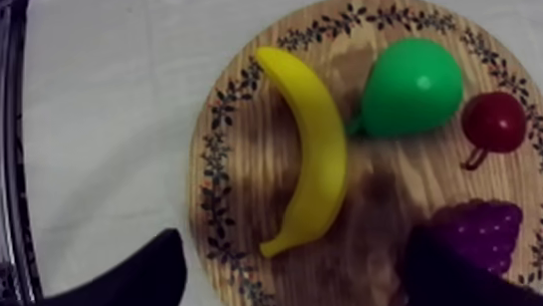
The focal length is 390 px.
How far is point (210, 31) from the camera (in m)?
0.288
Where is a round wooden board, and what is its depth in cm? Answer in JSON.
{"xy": [322, 290], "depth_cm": 27.1}
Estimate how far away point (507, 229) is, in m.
0.244
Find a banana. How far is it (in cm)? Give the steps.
Position in the image: (317, 199)
Endpoints: (300, 60), (304, 243)
Apparent span = √((304 − 300)² + (243 − 60)²) = 183 px
Actual span ≈ 12.6 cm
Depth = focal length × actual span / apparent span = 390 × 12.6 / 183 = 26.9 cm
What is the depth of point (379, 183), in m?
0.282
